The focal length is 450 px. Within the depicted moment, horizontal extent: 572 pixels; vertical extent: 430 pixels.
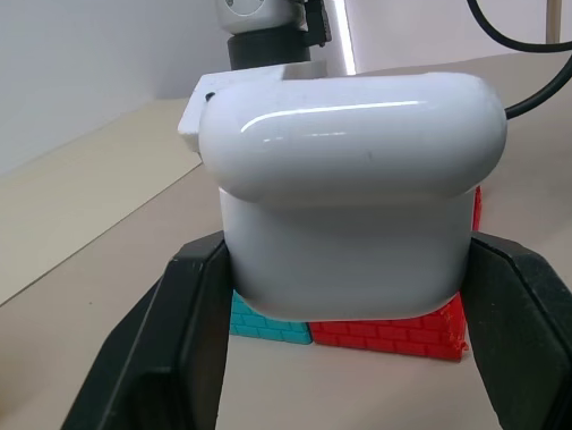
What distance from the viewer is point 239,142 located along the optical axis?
2.68 inches

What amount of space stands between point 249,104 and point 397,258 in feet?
0.128

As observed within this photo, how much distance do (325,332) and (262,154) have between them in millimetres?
166

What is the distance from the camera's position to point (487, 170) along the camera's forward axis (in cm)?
7.0

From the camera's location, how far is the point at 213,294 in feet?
0.258

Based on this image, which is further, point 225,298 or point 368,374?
point 368,374

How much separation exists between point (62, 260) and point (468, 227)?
37.7 cm

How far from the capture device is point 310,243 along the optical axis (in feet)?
0.273

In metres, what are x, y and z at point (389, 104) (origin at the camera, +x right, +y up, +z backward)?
(0.016, 0.017, -0.067)

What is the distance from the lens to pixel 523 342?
0.066 m

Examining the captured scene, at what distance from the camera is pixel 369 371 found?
20.0cm

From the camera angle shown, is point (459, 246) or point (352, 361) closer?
point (459, 246)

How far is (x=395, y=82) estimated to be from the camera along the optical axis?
0.070 m

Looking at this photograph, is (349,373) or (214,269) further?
(349,373)

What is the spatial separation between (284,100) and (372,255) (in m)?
0.033

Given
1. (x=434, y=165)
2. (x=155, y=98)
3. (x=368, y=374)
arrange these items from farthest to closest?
(x=155, y=98), (x=368, y=374), (x=434, y=165)

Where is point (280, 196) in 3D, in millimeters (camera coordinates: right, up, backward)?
(-1, 3, -72)

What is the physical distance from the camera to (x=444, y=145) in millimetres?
65

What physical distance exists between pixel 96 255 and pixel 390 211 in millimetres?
352

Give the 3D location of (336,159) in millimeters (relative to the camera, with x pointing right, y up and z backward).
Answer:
(8, 8, -67)

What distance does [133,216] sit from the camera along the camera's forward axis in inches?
17.21

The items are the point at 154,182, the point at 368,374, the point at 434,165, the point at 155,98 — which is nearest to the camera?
the point at 434,165

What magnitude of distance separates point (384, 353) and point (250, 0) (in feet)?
0.636
